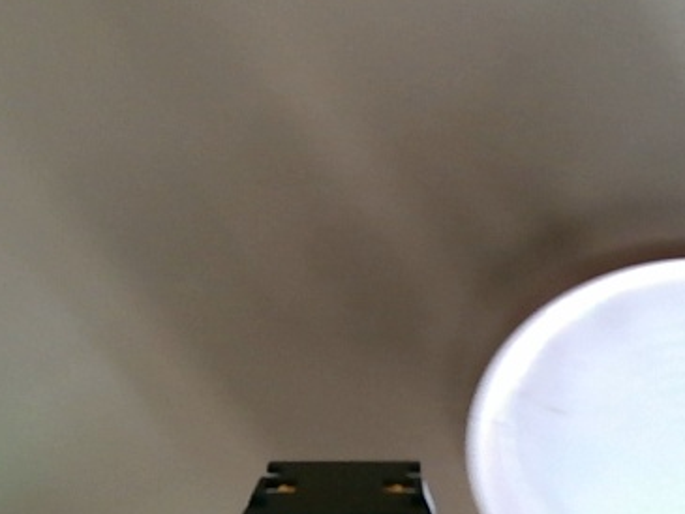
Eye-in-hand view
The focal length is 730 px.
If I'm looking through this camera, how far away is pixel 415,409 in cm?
33.0
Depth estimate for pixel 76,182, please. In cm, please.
35.5
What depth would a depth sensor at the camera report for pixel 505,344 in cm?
28.4
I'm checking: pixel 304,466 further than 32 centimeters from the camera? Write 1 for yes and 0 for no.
0
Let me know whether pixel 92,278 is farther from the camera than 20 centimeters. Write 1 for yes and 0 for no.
1
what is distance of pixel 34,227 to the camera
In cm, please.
37.2
